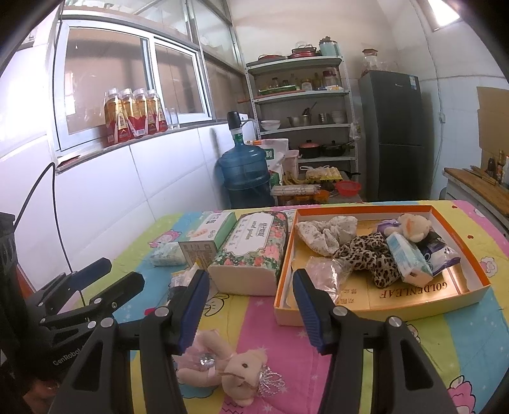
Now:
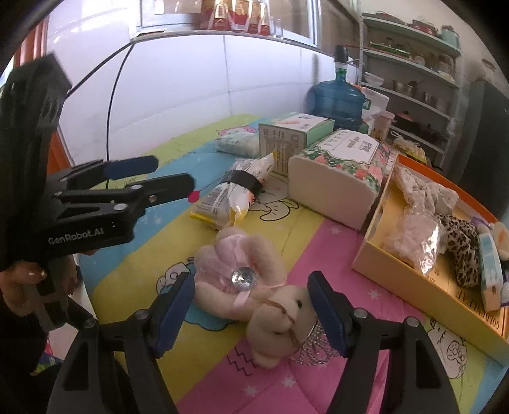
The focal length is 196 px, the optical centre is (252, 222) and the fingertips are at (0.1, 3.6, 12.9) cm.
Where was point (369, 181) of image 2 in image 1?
[266, 264]
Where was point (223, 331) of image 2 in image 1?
[212, 395]
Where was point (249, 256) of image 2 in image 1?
[205, 346]
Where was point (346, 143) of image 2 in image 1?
[245, 235]
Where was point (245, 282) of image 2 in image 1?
[210, 361]
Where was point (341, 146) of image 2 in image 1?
[241, 240]
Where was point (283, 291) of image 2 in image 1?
[232, 361]
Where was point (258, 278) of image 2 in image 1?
[216, 357]
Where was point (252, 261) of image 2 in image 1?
[208, 348]
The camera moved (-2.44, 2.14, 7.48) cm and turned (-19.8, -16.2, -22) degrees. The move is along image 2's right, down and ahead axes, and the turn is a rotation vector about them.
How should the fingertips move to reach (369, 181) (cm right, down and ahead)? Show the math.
Match in image 1: (266, 264)
Lens distortion: too large to triangulate
Depth by eye: about 13.6 cm
Right of the camera: about 9.5 cm
Down from the camera: about -3.4 cm
From the fingertips = (right, down, depth) - fingertips = (9.5, -3.4, 13.6) - (0.1, 3.6, 12.9) = (9.4, -7.0, 0.7) cm
If I closed now, would that point be between the fingertips? no
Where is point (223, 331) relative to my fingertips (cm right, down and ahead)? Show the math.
Match in image 1: (212, 395)
Lens distortion: too large to triangulate
Depth by eye: about 11.6 cm
Right of the camera: about -2.0 cm
Down from the camera: about 7.3 cm
From the fingertips = (right, down, depth) - fingertips = (-2.0, 7.3, 11.6) - (0.1, 3.6, 12.9) = (-2.1, 3.7, -1.3) cm
If I closed now, would that point be between the fingertips? no
